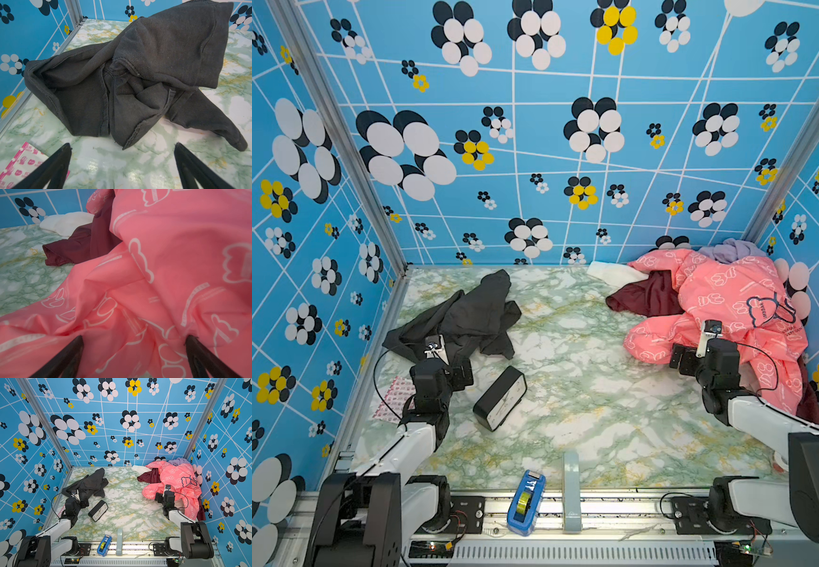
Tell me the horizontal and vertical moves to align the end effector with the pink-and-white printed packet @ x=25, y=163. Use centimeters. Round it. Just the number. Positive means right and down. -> -14, +8
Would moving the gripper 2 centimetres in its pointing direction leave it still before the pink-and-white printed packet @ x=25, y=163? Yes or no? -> Yes.
